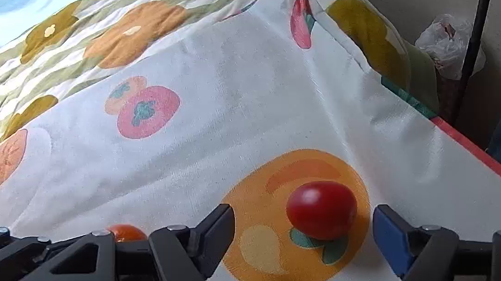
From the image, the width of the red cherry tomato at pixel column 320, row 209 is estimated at 0.035 m.
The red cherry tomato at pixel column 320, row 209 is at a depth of 0.164 m.
